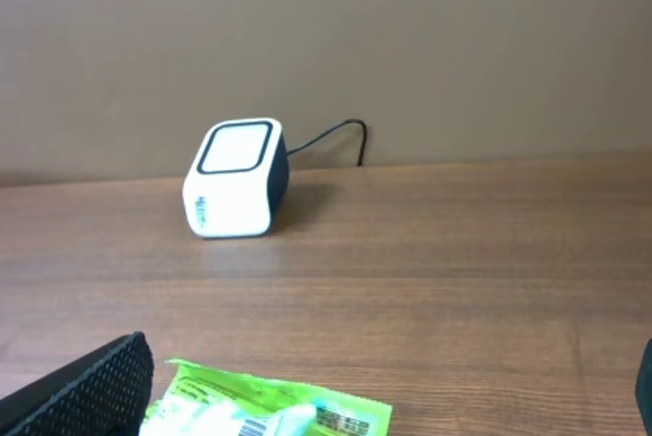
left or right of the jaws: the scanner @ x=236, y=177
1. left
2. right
1
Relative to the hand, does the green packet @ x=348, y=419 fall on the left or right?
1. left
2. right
1
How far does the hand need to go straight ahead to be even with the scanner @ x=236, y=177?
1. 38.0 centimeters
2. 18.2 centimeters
1
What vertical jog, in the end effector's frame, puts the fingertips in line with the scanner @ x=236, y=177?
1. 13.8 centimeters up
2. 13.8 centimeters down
2
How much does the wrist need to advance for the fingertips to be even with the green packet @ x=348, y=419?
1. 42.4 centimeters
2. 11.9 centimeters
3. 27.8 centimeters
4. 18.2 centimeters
2
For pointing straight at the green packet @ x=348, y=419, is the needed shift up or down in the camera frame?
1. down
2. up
1
